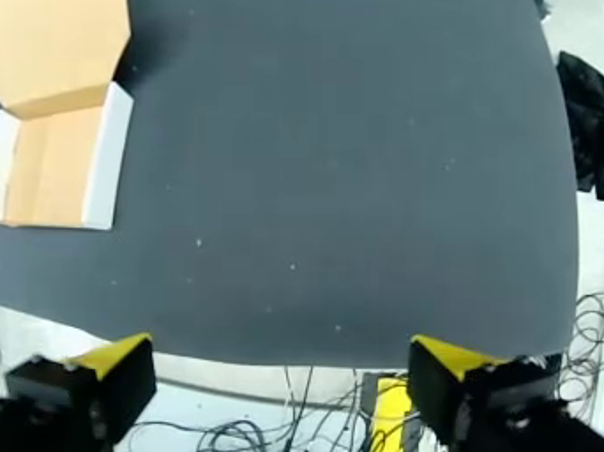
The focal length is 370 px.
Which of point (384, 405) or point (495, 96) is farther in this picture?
point (384, 405)

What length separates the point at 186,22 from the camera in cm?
35.2

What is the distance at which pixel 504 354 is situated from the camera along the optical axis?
0.271 metres

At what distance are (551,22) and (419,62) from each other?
1.223 m

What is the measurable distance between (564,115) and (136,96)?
441mm

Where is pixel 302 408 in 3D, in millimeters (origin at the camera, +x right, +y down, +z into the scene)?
(9, 500, 928)

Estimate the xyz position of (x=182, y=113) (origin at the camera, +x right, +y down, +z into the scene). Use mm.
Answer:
(-116, -109, 336)

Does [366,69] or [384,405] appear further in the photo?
[384,405]

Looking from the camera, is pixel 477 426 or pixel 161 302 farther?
pixel 161 302

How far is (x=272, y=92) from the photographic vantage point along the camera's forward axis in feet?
1.067

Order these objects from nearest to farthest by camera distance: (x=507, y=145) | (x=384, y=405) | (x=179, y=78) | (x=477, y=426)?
1. (x=477, y=426)
2. (x=507, y=145)
3. (x=179, y=78)
4. (x=384, y=405)

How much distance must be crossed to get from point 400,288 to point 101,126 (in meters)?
0.306

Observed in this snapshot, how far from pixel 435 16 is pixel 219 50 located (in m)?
0.224

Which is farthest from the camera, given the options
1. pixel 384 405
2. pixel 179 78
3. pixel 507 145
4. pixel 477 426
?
pixel 384 405

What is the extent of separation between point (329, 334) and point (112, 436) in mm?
231

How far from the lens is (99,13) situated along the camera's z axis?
0.885ft

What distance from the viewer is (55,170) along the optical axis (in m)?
0.351

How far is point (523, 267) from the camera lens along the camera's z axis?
277mm

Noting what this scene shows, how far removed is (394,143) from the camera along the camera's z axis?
0.305m

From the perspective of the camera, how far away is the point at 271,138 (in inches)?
12.59

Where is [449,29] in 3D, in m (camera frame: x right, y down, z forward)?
(0.151, -0.191, 0.310)

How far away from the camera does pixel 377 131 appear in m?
0.308

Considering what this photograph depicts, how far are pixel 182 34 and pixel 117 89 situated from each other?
0.317 feet
